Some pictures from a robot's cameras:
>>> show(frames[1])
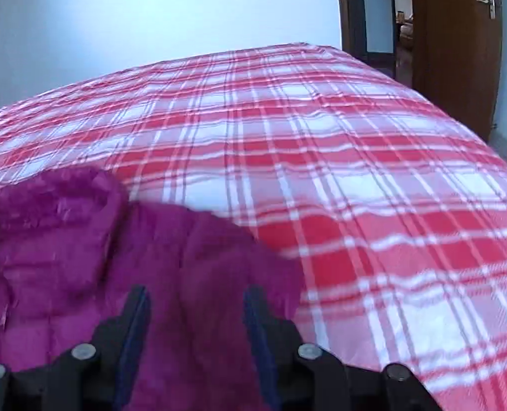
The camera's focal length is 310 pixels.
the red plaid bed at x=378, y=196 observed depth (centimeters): 29.1
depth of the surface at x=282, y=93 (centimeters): 56.3
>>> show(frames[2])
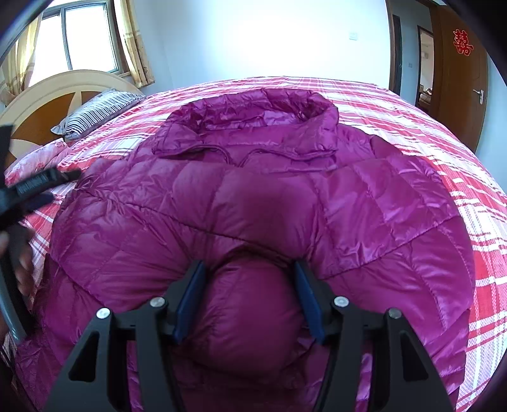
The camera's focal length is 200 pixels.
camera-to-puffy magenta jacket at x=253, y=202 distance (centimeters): 13.0
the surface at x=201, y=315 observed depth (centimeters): 8.6
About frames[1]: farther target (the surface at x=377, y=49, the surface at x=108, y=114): surface at x=377, y=49
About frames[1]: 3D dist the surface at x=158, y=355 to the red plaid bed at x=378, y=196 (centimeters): 24.5
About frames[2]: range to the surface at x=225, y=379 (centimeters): 6.9
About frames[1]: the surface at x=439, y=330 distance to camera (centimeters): 17.1
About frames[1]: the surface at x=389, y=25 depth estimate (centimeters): 325.6
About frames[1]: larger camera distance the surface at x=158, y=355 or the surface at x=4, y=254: surface at x=4, y=254
